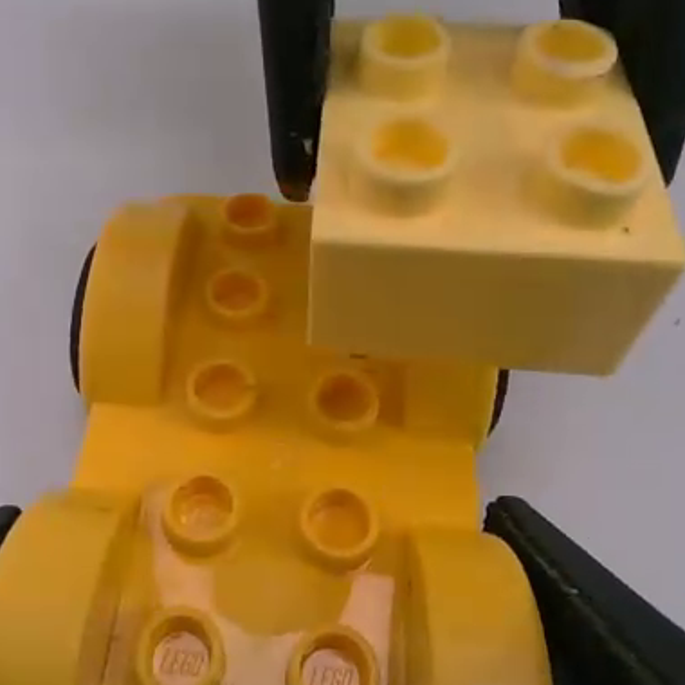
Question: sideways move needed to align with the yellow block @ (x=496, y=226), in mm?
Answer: 21 mm to the right

